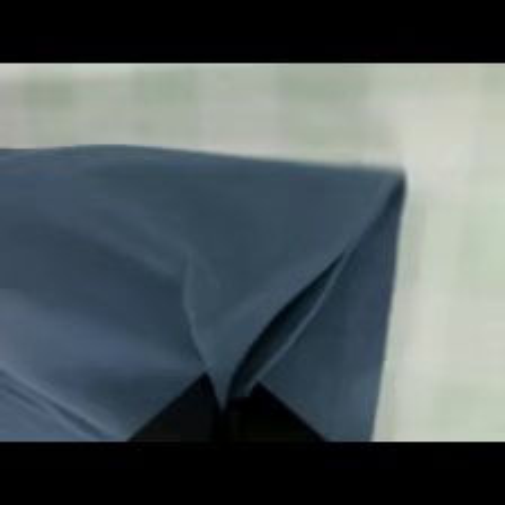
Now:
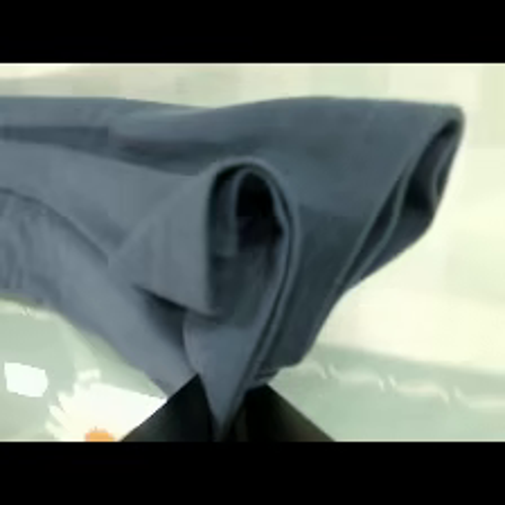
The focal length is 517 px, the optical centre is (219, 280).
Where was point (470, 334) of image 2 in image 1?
out of view
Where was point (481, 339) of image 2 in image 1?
out of view
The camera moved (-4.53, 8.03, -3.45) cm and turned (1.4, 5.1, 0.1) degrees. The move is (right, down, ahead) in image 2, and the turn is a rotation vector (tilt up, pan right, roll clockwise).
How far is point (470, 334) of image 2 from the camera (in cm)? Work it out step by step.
Same point in image 1: out of view, so can't triangulate
Depth by eye ~ 28.3 cm
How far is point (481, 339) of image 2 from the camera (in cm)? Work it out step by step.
Same point in image 1: out of view, so can't triangulate
Depth by eye ~ 28.1 cm
